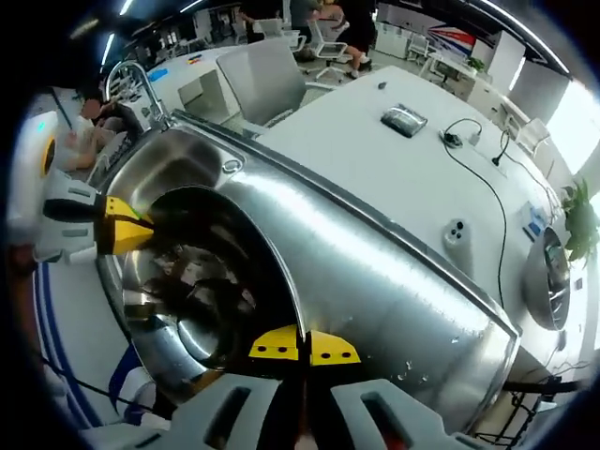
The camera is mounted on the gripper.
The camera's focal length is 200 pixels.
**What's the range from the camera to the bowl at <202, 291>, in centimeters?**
Measured from the camera, the bowl at <202, 291> is 15.7 centimeters away.

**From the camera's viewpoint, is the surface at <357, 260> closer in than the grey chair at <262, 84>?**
yes

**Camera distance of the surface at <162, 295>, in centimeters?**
The camera is separated from the surface at <162, 295> by 14.8 centimeters.

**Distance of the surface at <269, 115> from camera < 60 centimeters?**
no

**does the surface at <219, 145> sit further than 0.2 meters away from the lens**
yes

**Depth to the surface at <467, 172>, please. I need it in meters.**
Along the camera's viewing axis, the surface at <467, 172> is 0.435 meters out.

